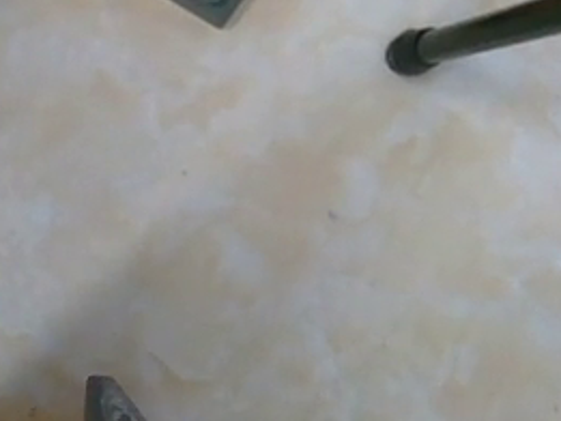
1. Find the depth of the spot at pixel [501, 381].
37.9 centimetres
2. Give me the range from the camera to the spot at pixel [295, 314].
38.6 centimetres
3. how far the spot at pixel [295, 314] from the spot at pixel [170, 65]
12.3 centimetres
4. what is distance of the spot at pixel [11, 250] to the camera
39.5 centimetres
